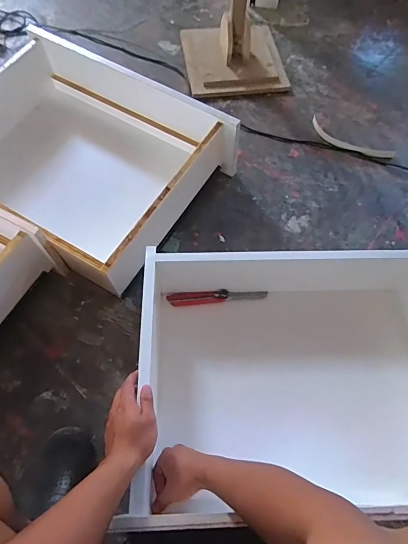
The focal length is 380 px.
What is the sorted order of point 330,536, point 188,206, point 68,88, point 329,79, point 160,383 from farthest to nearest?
1. point 329,79
2. point 68,88
3. point 188,206
4. point 160,383
5. point 330,536

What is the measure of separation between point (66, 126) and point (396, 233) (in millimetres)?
1019

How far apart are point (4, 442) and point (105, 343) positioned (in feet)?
0.871

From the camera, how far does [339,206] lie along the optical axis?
103.1 centimetres

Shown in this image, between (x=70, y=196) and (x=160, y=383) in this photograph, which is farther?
(x=70, y=196)

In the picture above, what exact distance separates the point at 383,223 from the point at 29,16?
1400 millimetres

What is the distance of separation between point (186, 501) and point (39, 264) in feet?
1.897

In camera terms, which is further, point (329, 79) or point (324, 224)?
point (329, 79)

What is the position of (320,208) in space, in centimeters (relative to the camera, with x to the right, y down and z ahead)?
(32.0, -17.3, 103.4)

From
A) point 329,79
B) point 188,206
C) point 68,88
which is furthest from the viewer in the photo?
point 329,79

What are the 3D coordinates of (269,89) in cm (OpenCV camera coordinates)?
(21.0, -58.0, 123.1)

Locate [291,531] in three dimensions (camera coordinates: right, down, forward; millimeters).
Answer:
(91, 272, 377)

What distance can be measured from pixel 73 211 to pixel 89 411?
688 millimetres

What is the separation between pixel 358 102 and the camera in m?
1.195

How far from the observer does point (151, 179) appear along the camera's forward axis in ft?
3.972

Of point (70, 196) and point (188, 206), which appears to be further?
point (70, 196)

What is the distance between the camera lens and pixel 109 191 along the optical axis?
1.228 meters

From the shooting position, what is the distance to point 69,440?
69.3 centimetres

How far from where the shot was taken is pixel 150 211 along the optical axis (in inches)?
32.61

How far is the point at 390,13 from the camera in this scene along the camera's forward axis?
1468 mm

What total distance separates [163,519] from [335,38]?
155.0cm

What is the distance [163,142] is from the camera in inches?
46.15

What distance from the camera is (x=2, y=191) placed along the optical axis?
1.168 m
